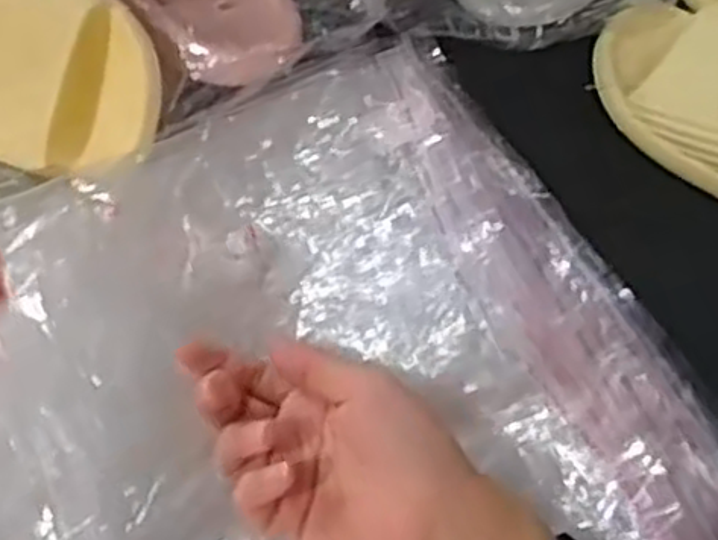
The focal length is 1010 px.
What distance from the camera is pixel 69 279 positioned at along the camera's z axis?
1.566ft

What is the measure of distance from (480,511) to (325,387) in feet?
0.28

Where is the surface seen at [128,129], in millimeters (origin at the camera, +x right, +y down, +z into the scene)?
(-116, -71, 508)

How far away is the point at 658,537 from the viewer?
0.44 m

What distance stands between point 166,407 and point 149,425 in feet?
0.04

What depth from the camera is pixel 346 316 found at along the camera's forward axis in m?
0.48

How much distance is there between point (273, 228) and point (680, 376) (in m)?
0.20

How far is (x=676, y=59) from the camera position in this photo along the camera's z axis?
0.56 meters

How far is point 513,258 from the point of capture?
18.64 inches

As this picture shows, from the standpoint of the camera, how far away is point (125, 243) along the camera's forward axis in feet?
1.60

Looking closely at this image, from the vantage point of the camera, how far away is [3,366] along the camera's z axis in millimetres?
460

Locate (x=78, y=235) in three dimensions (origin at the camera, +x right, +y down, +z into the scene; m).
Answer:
(-0.132, -0.017, 0.481)

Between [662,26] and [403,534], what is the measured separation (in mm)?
351

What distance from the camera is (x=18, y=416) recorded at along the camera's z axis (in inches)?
18.02

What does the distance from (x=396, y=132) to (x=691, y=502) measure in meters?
0.21

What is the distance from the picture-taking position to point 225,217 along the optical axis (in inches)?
19.43

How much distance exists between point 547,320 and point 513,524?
91 mm

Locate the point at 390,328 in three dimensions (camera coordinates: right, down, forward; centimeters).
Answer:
(1.5, 2.6, 47.7)
